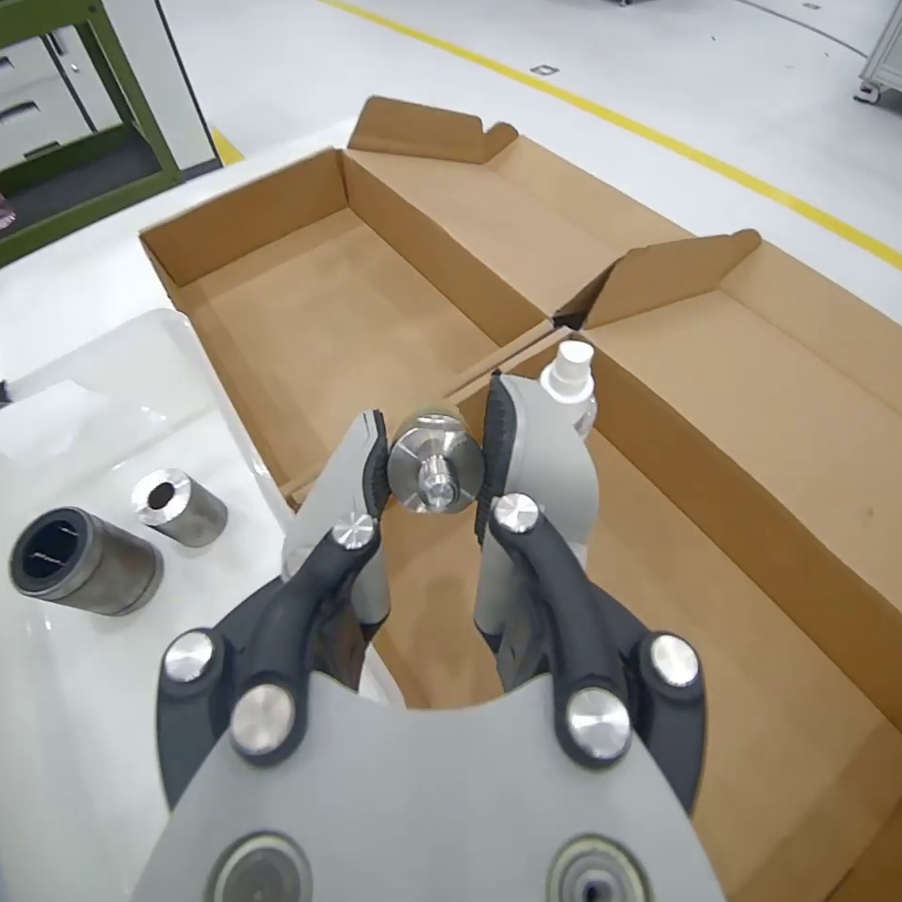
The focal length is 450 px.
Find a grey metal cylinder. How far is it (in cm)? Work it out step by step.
Location: (181, 507)
Edges: (138, 484), (223, 530)
Size in pixels = √((223 − 138)² + (530 − 484)²) = 97 px
True size ≈ 6.1 cm
Distance from the camera = focal length × true size / size in pixels = 450 × 6.1 / 97 = 28.3 cm
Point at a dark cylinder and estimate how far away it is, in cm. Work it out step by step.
Location: (82, 561)
Edges: (75, 608), (99, 517)
Size in pixels = √((99 − 75)² + (608 − 517)²) = 94 px
True size ≈ 5.4 cm
Distance from the camera = focal length × true size / size in pixels = 450 × 5.4 / 94 = 25.9 cm
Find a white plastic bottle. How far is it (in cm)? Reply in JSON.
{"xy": [572, 383], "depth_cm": 20.8}
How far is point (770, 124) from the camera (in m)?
1.839
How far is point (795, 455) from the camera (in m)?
0.258
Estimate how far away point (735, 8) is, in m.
2.769
